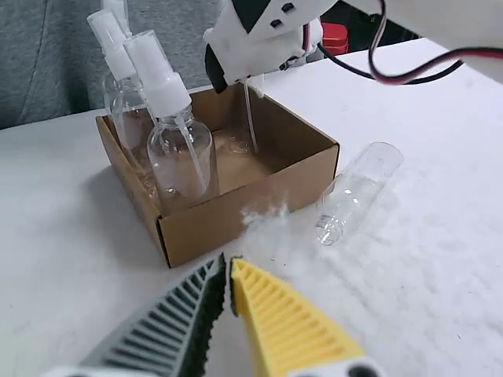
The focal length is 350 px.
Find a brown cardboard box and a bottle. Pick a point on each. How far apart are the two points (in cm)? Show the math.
Brown cardboard box: at (292, 169), depth ~ 26.1 cm
Bottle: at (181, 145), depth ~ 20.8 cm
Offset in the image plane ~ 7.2 cm
Depth offset = 26.1 - 20.8 = 5.3 cm
Total distance = sqrt(offset in the image plane**2 + depth offset**2) = sqrt(7.2**2 + 5.3**2) = 8.9 cm
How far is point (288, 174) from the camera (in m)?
0.261
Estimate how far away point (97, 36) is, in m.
0.226
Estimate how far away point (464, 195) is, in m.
0.307
